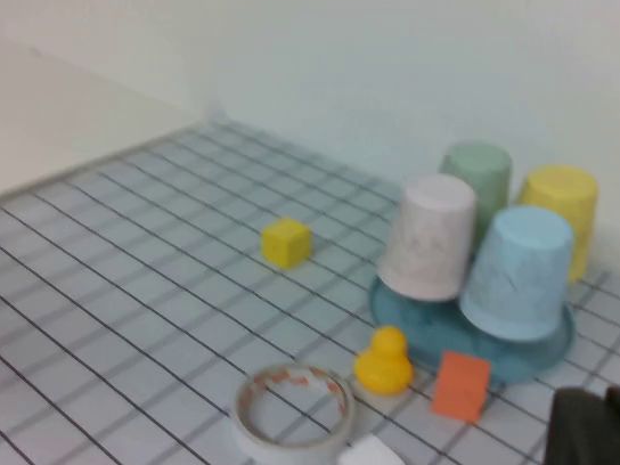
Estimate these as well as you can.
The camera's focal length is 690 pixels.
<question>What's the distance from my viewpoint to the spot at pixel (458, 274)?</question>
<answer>20.9 inches</answer>
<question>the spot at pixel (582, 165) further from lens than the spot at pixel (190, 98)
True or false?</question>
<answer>False</answer>
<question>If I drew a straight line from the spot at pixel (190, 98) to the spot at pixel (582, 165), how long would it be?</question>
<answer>21.4 inches</answer>
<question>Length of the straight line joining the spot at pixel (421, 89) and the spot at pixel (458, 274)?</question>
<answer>10.5 inches</answer>
